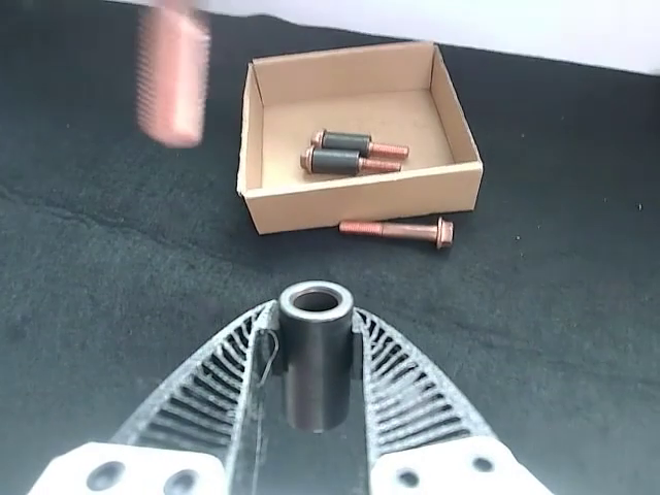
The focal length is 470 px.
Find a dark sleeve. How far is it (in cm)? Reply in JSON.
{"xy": [317, 361], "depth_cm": 11.9}
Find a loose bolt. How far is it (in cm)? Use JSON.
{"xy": [397, 229], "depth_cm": 31.5}
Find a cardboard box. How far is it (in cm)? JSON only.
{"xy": [361, 196], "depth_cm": 30.4}
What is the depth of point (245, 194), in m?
0.298
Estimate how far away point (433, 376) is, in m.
0.099
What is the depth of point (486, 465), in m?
0.076
